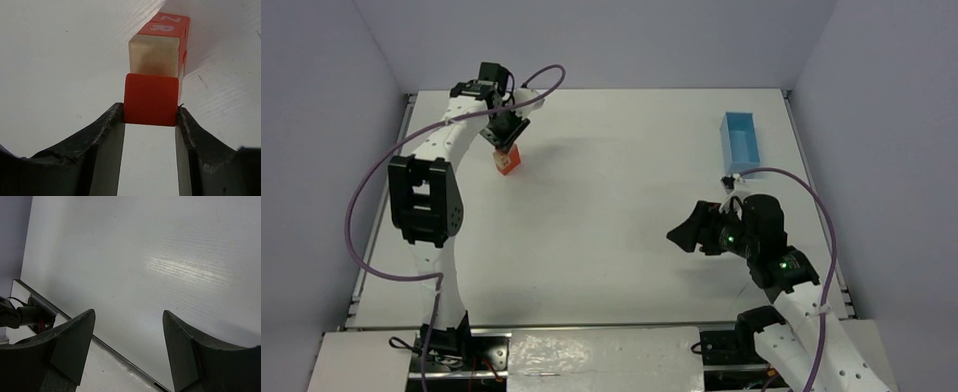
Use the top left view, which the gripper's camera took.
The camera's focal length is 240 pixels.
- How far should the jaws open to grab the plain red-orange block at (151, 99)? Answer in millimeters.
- 29 mm.
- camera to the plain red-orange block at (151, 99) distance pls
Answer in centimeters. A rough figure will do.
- 13 cm.
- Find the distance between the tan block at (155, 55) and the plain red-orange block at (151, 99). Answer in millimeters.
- 28 mm.
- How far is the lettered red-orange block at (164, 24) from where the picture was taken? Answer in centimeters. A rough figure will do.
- 17 cm.
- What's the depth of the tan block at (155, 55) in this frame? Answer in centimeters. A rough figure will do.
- 14 cm.
